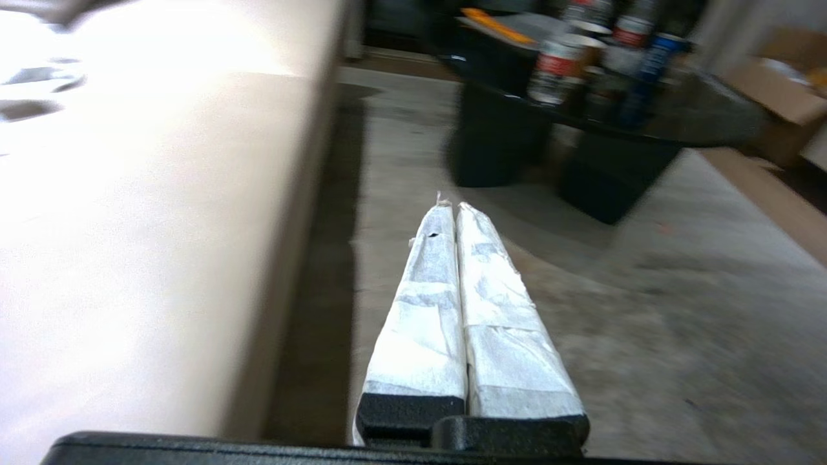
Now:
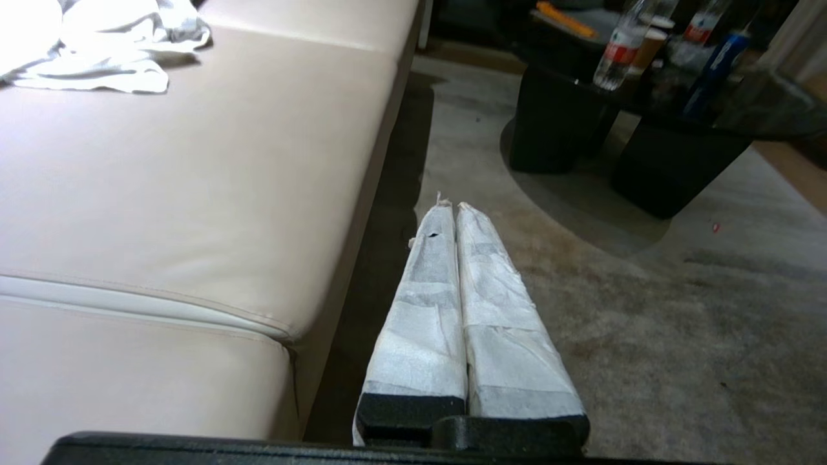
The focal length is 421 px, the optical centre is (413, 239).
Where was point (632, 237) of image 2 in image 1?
[583, 248]
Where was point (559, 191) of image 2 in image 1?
[506, 205]
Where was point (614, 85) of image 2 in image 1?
[550, 97]
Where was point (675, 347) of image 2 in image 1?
[638, 367]
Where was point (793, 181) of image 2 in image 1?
[724, 172]
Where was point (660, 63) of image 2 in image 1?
[593, 68]
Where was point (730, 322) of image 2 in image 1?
[687, 330]
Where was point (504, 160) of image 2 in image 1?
[448, 176]
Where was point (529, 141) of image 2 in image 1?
[470, 156]
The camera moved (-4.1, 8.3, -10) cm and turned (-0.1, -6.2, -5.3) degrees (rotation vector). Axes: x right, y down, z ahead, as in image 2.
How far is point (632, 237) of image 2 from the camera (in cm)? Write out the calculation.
Match in image 1: (583, 248)
Lens distortion: small
With the camera's turn undone = (583, 248) rotated by (0.1, 6.2, 5.3) degrees = (637, 266)
Parallax in y = 266 - 237 = 29 px
Pixels from centre = 266 - 239 = 27 px
Depth = (focal length * move down - pixels from centre * move ahead) / parallax = (421 * 8.3 - 27 * (-10)) / 29 = (3494.3 - (-270)) / 29 = 3764.3 / 29 = 129.8 cm
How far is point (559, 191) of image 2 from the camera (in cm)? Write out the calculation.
Match in image 1: (506, 205)
Lens distortion: small
With the camera's turn undone = (506, 205) rotated by (0.1, 6.2, 5.3) degrees = (558, 214)
Parallax in y = 214 - 191 = 23 px
Pixels from centre = 214 - 239 = -25 px
Depth = (focal length * move down - pixels from centre * move ahead) / parallax = (421 * 8.3 - (-25) * (-10)) / 23 = (3494.3 - 250) / 23 = 3244.3 / 23 = 141.1 cm
